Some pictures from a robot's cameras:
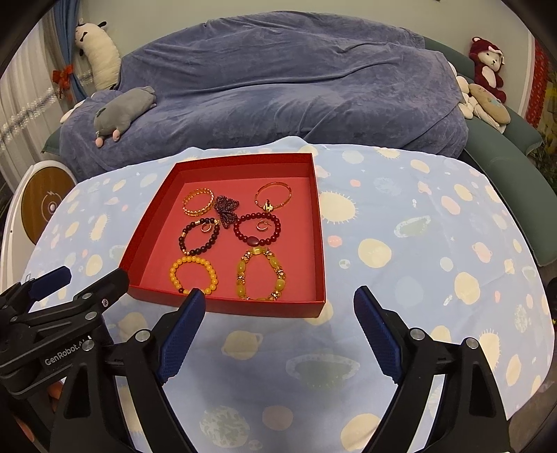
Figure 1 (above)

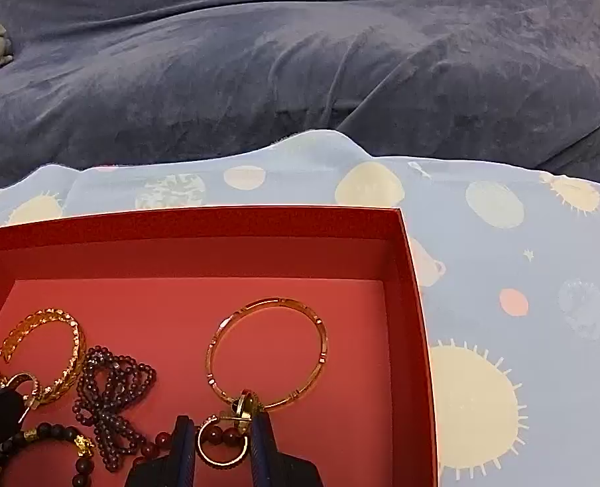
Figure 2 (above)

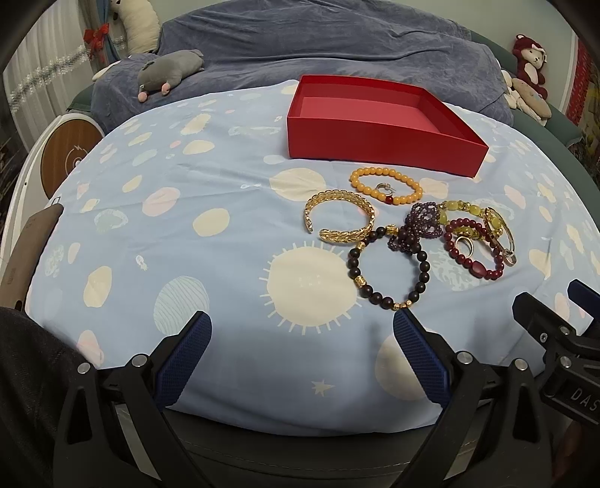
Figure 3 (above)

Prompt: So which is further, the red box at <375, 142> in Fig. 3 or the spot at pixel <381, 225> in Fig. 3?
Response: the red box at <375, 142> in Fig. 3

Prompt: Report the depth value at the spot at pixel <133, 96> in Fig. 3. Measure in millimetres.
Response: ~727 millimeters

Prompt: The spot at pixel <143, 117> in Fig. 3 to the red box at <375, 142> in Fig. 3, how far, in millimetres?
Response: ~587 millimeters

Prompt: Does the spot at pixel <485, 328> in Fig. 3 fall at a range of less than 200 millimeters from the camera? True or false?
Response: true

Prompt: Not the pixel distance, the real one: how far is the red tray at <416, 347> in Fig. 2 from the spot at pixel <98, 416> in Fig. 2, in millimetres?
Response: ~142 millimeters

